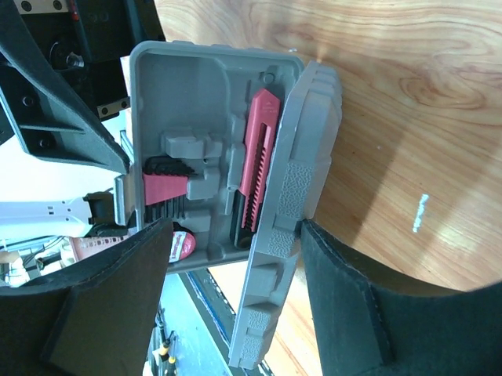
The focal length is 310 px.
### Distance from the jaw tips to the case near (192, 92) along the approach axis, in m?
0.092 metres

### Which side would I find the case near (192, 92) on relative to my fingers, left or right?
left

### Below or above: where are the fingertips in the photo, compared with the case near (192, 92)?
below

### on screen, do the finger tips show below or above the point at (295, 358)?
above

